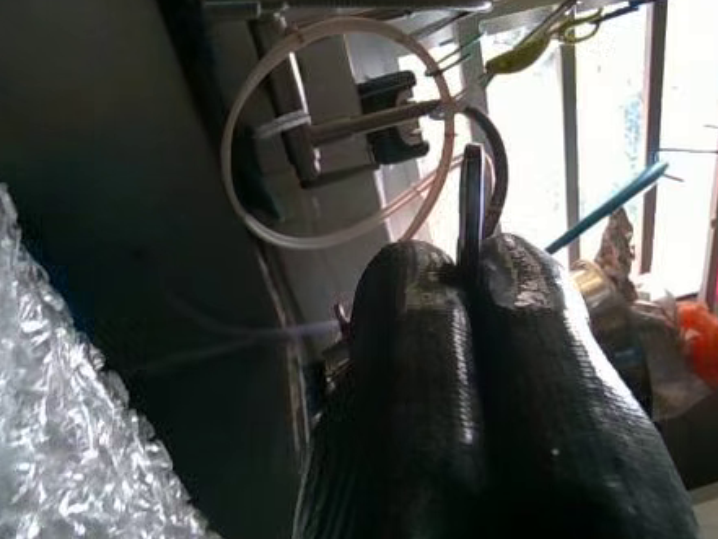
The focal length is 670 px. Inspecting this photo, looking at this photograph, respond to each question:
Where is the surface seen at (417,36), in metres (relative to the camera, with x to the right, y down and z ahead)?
(0.054, -0.213, 0.588)

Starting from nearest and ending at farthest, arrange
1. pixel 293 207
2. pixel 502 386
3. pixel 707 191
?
pixel 502 386 < pixel 293 207 < pixel 707 191

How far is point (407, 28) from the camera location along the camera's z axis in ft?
1.878

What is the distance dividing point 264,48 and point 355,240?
24.3 cm

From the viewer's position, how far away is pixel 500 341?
0.069 metres

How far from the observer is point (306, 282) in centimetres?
73.6

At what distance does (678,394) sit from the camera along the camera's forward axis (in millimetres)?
653

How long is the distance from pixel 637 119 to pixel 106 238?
1.893ft

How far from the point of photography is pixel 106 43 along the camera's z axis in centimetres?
51.6

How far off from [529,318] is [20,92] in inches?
22.15

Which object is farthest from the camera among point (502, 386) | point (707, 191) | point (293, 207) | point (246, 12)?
point (707, 191)

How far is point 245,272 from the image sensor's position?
66.0cm

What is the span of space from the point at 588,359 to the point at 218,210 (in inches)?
22.53

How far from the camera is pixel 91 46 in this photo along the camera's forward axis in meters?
0.516

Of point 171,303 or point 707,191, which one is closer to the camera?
point 171,303

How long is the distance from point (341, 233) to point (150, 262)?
19.1 cm

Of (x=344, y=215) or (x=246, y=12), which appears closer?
(x=246, y=12)

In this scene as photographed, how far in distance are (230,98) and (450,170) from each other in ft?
0.694

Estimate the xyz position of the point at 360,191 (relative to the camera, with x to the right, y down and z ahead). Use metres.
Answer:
(0.003, -0.079, 0.666)

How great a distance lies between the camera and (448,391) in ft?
0.205

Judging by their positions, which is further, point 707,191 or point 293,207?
point 707,191

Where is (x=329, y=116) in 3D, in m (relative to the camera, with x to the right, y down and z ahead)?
(-0.027, -0.144, 0.615)

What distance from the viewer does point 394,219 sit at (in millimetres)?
702
